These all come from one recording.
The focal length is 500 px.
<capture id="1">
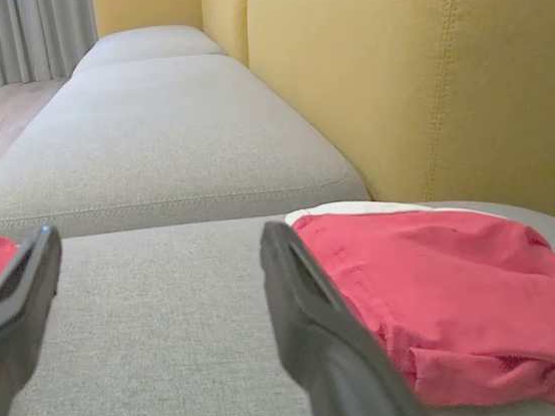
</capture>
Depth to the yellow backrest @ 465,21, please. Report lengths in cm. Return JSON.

{"estimate_cm": 55.3}

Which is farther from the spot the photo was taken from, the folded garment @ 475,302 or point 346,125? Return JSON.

{"estimate": "point 346,125"}

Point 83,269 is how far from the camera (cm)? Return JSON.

{"estimate_cm": 36.4}

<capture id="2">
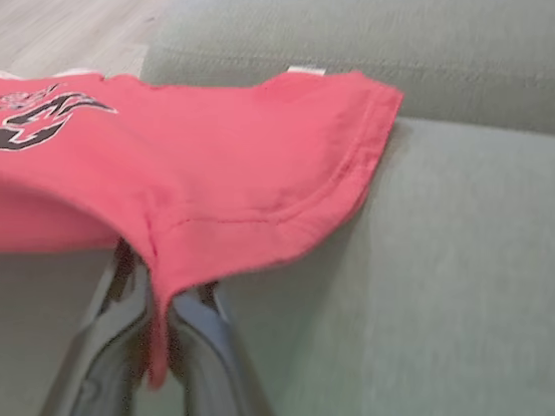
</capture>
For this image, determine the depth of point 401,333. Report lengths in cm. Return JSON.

{"estimate_cm": 20.8}

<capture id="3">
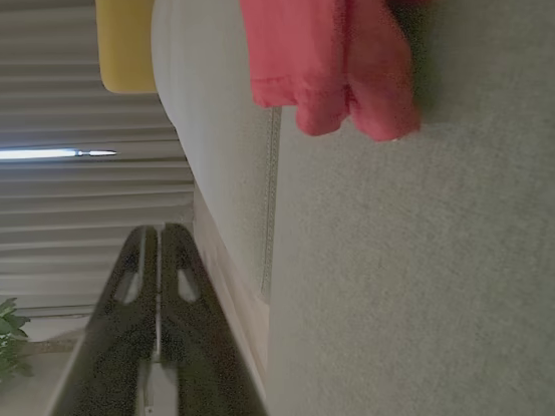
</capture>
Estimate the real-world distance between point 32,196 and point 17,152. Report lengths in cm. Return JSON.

{"estimate_cm": 37.6}

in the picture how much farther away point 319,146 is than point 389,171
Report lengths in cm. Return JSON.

{"estimate_cm": 7.6}

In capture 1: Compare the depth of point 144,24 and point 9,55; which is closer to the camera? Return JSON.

{"estimate": "point 144,24"}

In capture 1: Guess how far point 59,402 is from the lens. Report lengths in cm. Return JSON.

{"estimate_cm": 23.9}

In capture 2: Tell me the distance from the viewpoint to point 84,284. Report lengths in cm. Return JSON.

{"estimate_cm": 21.9}

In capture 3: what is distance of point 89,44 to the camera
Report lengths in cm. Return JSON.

{"estimate_cm": 332.1}

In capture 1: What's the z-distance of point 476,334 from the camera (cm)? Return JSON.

{"estimate_cm": 26.5}

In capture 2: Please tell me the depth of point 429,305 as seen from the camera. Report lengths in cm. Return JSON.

{"estimate_cm": 21.9}

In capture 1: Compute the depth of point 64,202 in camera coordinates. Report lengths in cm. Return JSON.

{"estimate_cm": 57.7}

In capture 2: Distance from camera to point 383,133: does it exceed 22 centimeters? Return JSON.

{"estimate": true}

